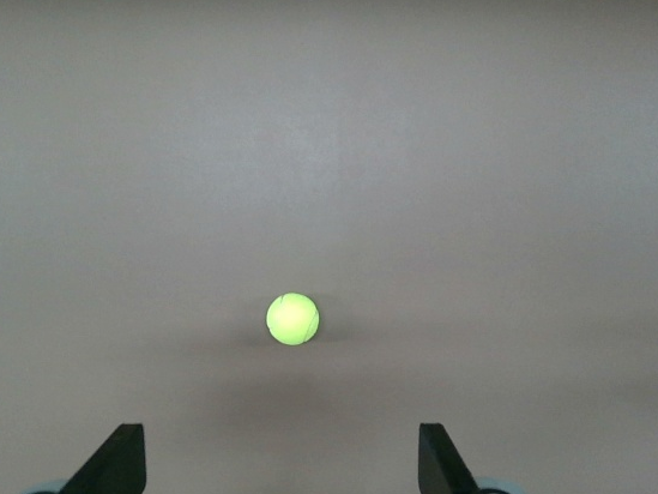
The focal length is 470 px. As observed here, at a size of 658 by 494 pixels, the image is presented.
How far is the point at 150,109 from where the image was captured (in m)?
0.55

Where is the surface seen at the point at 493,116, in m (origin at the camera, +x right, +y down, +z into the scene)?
(0.194, -0.154, 0.558)

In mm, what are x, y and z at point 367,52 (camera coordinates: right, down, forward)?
(45, -231, 557)

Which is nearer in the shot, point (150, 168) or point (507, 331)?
point (507, 331)

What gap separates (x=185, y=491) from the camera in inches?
7.76

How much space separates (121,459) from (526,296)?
0.17 m

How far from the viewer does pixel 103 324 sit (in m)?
0.56

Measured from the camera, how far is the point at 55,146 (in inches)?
21.69

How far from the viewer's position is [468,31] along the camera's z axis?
0.56 m

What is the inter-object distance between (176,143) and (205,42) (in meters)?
0.12

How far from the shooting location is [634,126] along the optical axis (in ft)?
1.84

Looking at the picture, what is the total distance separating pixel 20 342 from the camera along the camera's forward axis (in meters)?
0.56

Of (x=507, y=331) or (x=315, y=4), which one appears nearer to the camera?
(x=507, y=331)

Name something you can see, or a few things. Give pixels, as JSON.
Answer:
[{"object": "ball", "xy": [293, 319]}]

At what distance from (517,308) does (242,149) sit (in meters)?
0.42

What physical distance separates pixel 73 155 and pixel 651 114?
69.1 centimetres

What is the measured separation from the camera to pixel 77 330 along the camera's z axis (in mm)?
564
